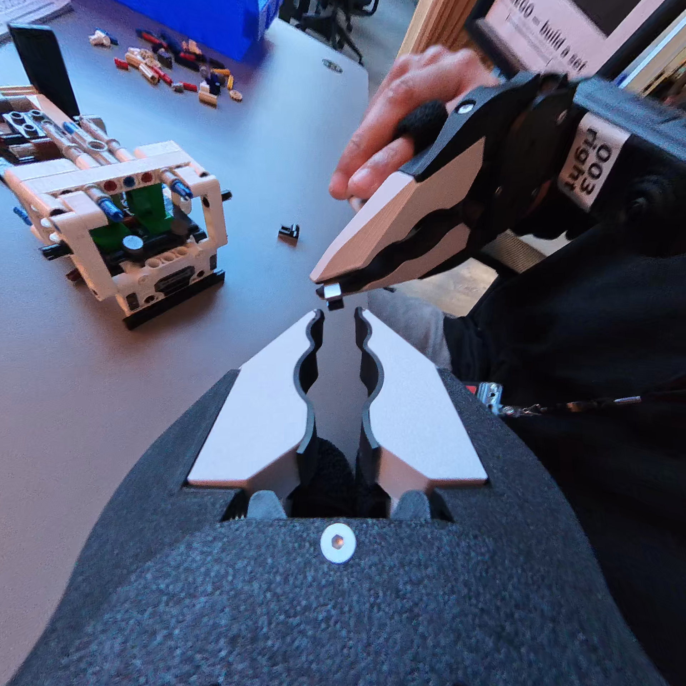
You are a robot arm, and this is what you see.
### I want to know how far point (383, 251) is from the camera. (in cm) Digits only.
16.0

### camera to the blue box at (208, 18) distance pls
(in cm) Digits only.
31.8

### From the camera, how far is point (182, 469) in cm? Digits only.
6.5

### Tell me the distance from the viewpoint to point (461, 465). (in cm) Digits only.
6.7

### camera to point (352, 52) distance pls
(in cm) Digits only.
281.7

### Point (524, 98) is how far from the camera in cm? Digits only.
13.1

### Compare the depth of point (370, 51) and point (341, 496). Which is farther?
point (370, 51)

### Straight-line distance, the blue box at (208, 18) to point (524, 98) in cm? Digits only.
38.6

